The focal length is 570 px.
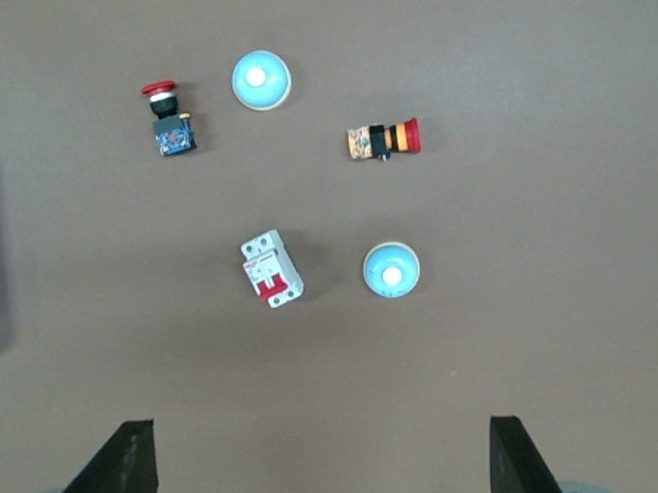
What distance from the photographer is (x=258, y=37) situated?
62.5 cm

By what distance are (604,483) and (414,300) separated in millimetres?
322

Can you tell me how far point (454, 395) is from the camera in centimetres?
67.5

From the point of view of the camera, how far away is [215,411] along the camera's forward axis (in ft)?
2.317

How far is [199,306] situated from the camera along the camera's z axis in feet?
2.249

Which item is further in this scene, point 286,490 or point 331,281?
point 286,490

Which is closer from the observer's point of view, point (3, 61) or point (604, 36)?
point (604, 36)

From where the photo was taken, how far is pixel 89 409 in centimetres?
72.1

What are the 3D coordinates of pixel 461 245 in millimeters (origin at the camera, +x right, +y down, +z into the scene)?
(152, -2, 644)

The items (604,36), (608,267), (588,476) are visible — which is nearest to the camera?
(604,36)

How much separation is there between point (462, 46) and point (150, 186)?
38.6 cm

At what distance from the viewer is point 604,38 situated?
0.590m

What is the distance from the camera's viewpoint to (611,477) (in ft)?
2.213

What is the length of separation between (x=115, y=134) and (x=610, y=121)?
55.7cm

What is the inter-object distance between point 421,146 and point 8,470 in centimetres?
65.1

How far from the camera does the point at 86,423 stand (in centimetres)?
72.5

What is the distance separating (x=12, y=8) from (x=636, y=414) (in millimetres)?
858

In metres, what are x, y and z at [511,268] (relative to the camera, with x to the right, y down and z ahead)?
(0.209, 0.025, 0.643)

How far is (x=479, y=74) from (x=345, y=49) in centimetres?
15.0

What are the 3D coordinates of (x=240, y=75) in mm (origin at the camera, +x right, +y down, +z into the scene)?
(-93, -181, 600)

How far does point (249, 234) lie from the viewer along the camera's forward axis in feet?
2.181

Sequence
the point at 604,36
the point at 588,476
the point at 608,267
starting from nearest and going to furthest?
1. the point at 604,36
2. the point at 608,267
3. the point at 588,476
